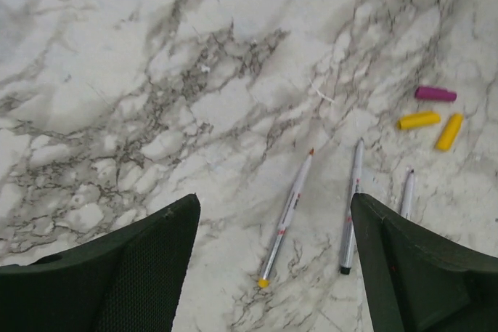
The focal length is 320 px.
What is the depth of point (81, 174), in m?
0.285
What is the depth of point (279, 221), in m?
0.296
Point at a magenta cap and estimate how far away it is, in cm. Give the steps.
Pixel: (434, 94)
Edges: (416, 92), (456, 95)
Span in pixels = sqrt((456 - 416)**2 + (95 - 92)**2) = 40 px
Real span ~ 4.2 cm
Depth = focal length * real span / span in pixels = 320 * 4.2 / 40 = 33.6 cm
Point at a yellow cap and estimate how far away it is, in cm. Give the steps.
Pixel: (425, 118)
Edges: (397, 124), (438, 115)
Span in pixels = sqrt((438 - 397)**2 + (124 - 115)**2) = 42 px
Real span ~ 4.3 cm
Depth = focal length * real span / span in pixels = 320 * 4.3 / 42 = 32.8 cm
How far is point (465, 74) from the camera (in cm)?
33.0
